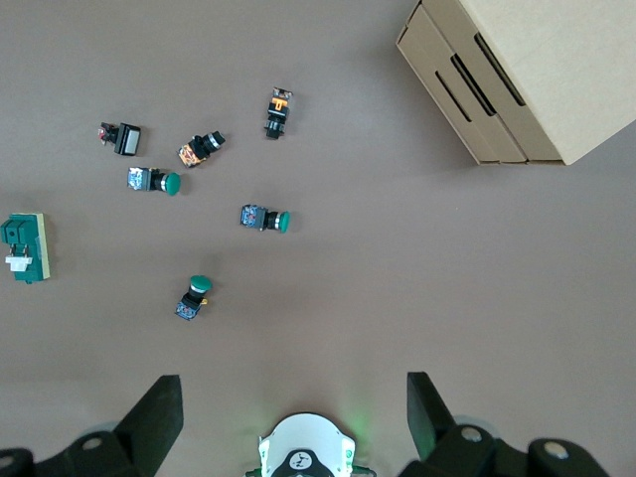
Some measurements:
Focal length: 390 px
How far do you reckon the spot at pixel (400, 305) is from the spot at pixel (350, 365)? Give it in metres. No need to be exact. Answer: 0.15 metres
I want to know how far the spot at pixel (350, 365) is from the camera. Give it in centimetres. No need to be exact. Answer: 72 centimetres
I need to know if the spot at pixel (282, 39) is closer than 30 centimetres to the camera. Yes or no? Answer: no
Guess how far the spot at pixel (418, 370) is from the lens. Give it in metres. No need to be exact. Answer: 0.72 metres
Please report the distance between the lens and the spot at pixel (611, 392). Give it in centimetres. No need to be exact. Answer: 72 centimetres
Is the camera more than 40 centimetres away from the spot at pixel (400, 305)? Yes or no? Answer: yes
